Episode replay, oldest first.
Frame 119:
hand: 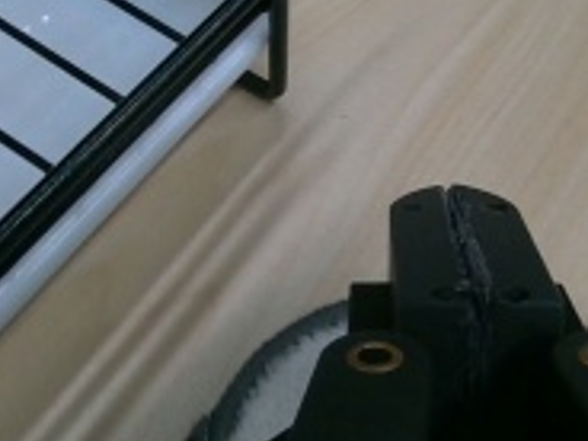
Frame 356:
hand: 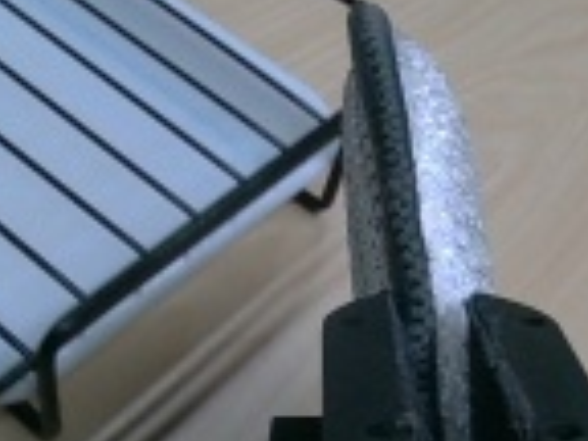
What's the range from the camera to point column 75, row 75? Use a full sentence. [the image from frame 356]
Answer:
The camera sees point column 75, row 75 at a depth of 11.0 inches.
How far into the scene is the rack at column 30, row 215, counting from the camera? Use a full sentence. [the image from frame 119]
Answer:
By my estimate, the rack at column 30, row 215 is 4.4 inches from the camera.
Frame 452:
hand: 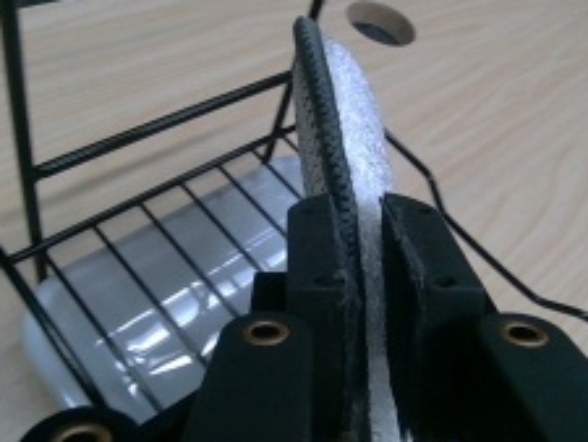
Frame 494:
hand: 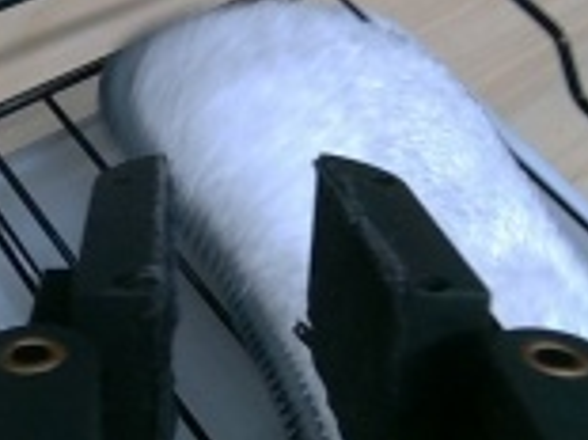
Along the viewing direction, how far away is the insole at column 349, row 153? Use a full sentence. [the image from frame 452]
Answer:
The estimated depth of the insole at column 349, row 153 from the camera is 5.0 inches.
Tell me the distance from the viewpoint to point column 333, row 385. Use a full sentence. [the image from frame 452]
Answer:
Measured from the camera, point column 333, row 385 is 3.2 inches away.
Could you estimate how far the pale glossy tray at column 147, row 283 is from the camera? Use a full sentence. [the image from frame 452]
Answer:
The range from the camera to the pale glossy tray at column 147, row 283 is 7.5 inches.
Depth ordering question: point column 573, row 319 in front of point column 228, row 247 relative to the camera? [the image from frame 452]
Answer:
no
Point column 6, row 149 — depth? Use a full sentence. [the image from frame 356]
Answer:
The distance between the lens and point column 6, row 149 is 10.0 inches.
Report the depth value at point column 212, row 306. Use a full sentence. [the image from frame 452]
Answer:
From where the picture was taken, point column 212, row 306 is about 7.7 inches away.
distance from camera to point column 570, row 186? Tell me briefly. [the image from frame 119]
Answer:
The depth at point column 570, row 186 is 6.4 inches.
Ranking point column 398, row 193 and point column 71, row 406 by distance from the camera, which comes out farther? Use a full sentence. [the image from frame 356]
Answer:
Of point column 398, row 193 and point column 71, row 406, the more remote from the camera is point column 71, row 406.
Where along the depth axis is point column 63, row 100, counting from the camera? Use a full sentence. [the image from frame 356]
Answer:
Relative to the camera, point column 63, row 100 sits at a depth of 10.8 inches.
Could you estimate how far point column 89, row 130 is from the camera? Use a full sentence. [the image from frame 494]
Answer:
Seen from the camera, point column 89, row 130 lies at a depth of 7.2 inches.
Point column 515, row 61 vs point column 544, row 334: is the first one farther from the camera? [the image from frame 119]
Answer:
yes
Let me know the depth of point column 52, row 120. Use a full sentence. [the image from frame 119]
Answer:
The estimated depth of point column 52, row 120 from the camera is 6.7 inches.
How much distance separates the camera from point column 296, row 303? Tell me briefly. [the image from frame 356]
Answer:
Point column 296, row 303 sits 9.7 inches from the camera.
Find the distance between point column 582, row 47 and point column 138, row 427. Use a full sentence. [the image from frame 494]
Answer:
The distance of point column 582, row 47 from point column 138, row 427 is about 10.1 inches.
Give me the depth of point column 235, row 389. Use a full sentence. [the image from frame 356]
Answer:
The distance between the lens and point column 235, row 389 is 8.8 inches.
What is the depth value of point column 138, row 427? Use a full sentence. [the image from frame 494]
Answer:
The camera sees point column 138, row 427 at a depth of 3.0 inches.
